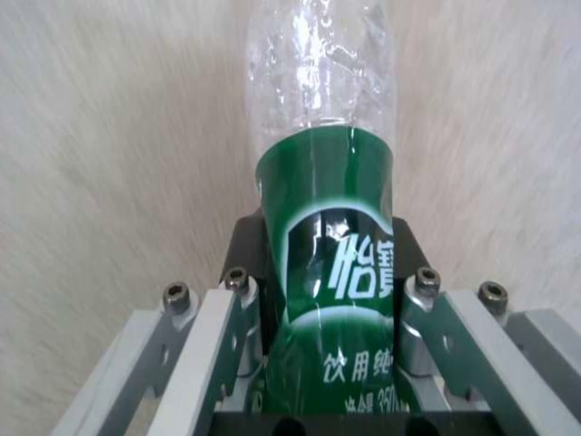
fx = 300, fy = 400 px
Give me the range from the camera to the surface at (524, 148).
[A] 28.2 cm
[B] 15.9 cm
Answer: A
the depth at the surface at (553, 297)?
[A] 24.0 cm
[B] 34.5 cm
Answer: A
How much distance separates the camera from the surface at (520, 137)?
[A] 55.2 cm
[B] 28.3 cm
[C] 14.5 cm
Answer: B
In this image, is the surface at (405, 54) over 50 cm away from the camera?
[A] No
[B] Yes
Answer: A
